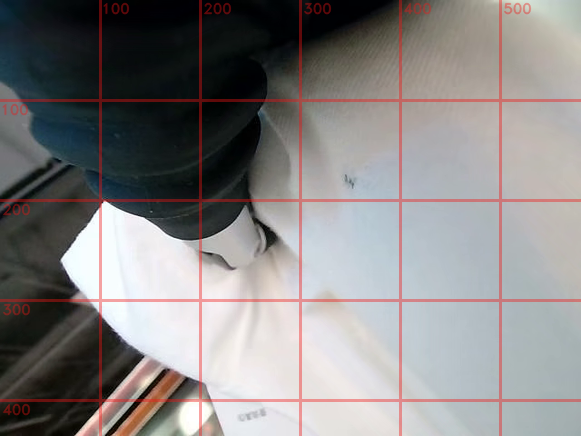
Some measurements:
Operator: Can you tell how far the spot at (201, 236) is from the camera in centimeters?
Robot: 8.4 cm.
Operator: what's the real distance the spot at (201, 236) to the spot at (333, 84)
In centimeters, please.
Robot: 5.3 cm.
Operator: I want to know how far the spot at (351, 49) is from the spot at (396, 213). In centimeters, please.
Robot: 4.1 cm.
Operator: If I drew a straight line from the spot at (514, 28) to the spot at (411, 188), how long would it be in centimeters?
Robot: 3.9 cm.
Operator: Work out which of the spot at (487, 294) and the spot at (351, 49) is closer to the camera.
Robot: The spot at (351, 49).
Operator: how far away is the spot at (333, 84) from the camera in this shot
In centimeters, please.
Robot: 6.9 cm.
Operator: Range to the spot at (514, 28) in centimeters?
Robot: 6.1 cm.
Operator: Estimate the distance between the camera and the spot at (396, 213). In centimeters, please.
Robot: 7.6 cm.
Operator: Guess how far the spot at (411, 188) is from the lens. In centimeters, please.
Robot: 7.3 cm.
